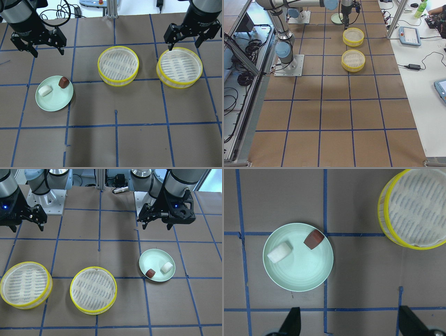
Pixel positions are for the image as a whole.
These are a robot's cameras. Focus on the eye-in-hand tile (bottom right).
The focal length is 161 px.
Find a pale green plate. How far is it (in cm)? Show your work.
Location: (298, 284)
Opposite edges: (262, 257), (333, 257)
Apparent size = 333 - 262 = 71 px
True size ~ 19.7 cm
Depth = focal length * true size / apparent size = 161 * 19.7 / 71 = 44.7 cm
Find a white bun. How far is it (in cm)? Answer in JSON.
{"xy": [279, 252], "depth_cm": 43.6}
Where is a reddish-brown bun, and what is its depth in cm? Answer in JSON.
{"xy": [314, 239], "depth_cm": 41.8}
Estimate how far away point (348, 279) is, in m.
0.501
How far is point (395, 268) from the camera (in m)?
0.501
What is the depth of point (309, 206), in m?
0.461
